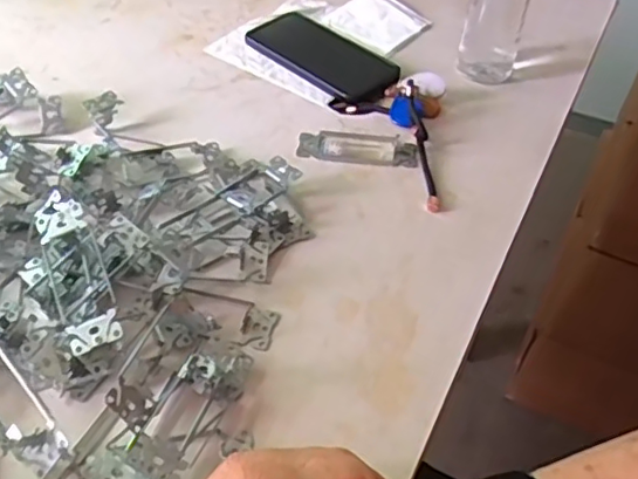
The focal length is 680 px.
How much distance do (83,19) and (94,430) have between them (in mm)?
528

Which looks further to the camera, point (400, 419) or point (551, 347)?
point (551, 347)

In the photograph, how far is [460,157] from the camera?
24.57 inches

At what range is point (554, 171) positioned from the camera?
77.62 inches

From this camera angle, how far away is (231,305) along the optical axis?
0.49m

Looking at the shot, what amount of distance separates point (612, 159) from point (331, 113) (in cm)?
69.9

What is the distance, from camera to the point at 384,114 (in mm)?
659

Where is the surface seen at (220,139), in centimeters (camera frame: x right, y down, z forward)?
(-8.9, -9.0, 61.0)

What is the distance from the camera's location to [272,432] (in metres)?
0.42

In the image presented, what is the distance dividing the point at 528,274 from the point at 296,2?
913 mm

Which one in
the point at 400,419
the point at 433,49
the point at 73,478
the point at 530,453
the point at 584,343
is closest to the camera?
the point at 73,478

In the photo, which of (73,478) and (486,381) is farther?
(486,381)

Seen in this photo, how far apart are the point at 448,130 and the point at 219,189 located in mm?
231

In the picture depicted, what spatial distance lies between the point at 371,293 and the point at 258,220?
0.11 m

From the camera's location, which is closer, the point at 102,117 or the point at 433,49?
the point at 102,117

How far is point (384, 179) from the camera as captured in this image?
1.956ft

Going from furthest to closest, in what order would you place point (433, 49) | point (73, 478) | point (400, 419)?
point (433, 49)
point (400, 419)
point (73, 478)

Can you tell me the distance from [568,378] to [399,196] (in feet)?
2.36

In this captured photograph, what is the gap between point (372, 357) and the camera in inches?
18.34

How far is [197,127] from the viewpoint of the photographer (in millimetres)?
609

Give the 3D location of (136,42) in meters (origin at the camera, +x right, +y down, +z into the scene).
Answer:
(-0.198, -0.213, 0.723)

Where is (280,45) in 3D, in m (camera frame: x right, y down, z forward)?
(-0.041, -0.206, 0.717)

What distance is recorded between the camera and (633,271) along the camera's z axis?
3.100ft
